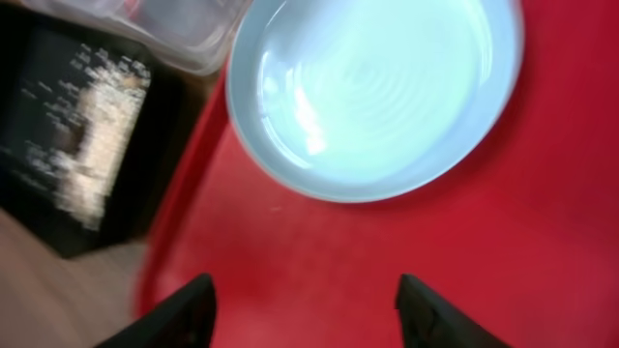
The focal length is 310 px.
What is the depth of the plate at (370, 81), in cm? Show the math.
Real size ≈ 17.7 cm
Opposite edges: (227, 101), (506, 101)
Size in pixels = 506 - 227 = 279 px
Distance from the camera = focal length × real size / size in pixels = 310 × 17.7 / 279 = 19.7 cm
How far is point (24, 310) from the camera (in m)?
0.32
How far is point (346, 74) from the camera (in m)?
0.22
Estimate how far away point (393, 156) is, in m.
0.20
